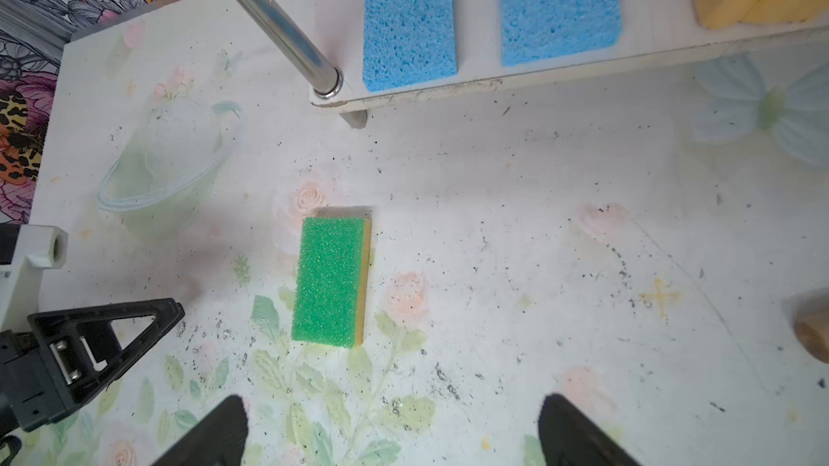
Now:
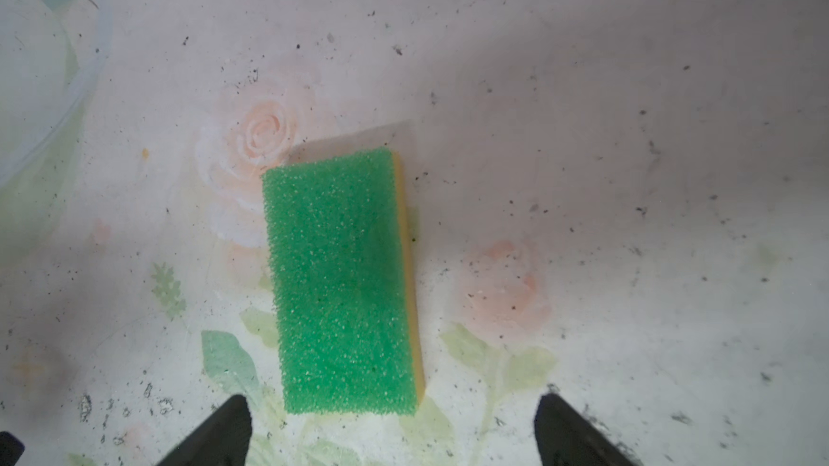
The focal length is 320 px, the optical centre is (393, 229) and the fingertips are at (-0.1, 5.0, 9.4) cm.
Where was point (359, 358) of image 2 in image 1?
[331, 316]
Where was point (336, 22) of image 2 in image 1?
[353, 151]
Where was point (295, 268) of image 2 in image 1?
[309, 267]
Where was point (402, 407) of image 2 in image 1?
[347, 343]
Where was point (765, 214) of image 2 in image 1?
[527, 280]
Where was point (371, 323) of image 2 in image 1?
[339, 299]
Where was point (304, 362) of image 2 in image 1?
[304, 314]
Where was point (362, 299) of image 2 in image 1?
[337, 288]
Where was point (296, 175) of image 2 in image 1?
[319, 222]
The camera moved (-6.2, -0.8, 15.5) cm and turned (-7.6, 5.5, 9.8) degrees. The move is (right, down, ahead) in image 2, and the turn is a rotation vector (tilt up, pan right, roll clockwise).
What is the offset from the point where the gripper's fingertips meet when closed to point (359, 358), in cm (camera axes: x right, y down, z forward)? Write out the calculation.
Match in image 1: (331, 316)
Lens distortion: small
With the camera's turn undone = (331, 316) rotated by (7.6, -5.5, -9.8) degrees = (313, 285)
Shift in y = 285 - 358 = -73 px
Pixels from centre = 285 - 229 = 56 px
Depth = (focal length · move down - pixels from centre · move ahead) / shift = (320 · (-0.8) - 56 · 15.5) / (-73) = (-256 - 868) / (-73) = -1124 / (-73) = 15.4 cm
Right of the camera ≈ -1.6 cm
Down from the camera ≈ 5.7 cm
From the fingertips = (right, down, depth) - fingertips = (-1.6, 5.7, 15.4) - (-0.1, 5.0, 9.4) = (-1.5, 0.7, 6.0) cm
If I closed now, would that point be between the fingertips? no
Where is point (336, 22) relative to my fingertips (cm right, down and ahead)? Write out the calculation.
Match in image 1: (353, 151)
Lens distortion: small
With the camera's turn undone = (353, 151) rotated by (7.6, -5.5, -9.8) degrees = (302, 114)
Shift in y = 114 - 22 = 92 px
Pixels from centre = 114 - 229 = -115 px
Depth = (focal length · move down - pixels from centre · move ahead) / shift = (320 · (-0.8) - (-115) · 15.5) / 92 = (-256 - (-1782.5)) / 92 = 1526.5 / 92 = 16.6 cm
Right of the camera ≈ -3.0 cm
Down from the camera ≈ -10.2 cm
From the fingertips = (right, down, depth) - fingertips = (-3.0, -10.2, 16.6) - (-0.1, 5.0, 9.4) = (-2.9, -15.2, 7.2) cm
If I closed now, would that point be between the fingertips? no
